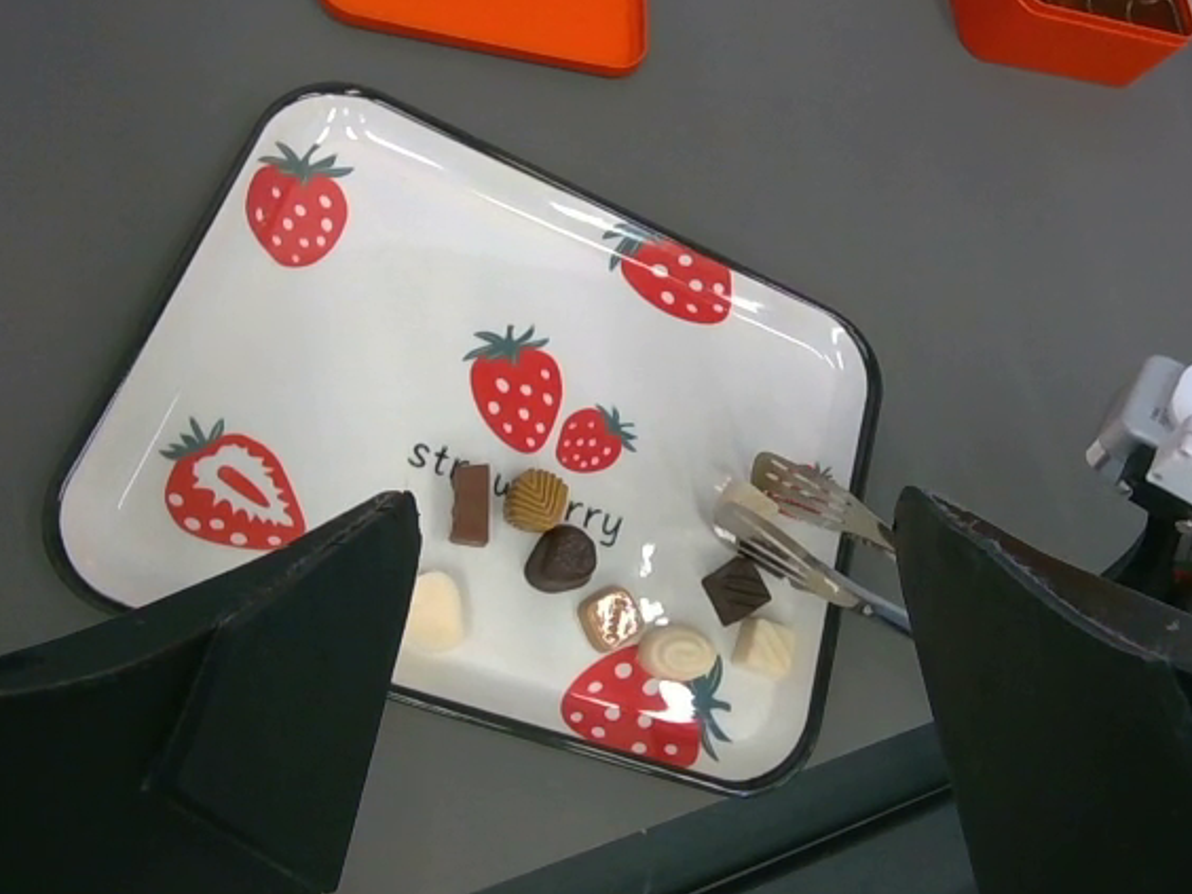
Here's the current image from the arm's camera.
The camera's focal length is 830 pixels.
To place the white strawberry tray located at x=368, y=280 at the chocolate located at x=734, y=586, the robot would have to move it horizontally to the right in the image.
Along the image's vertical axis, the white strawberry tray located at x=368, y=280 is displaced from the chocolate located at x=734, y=586 in this direction: up.
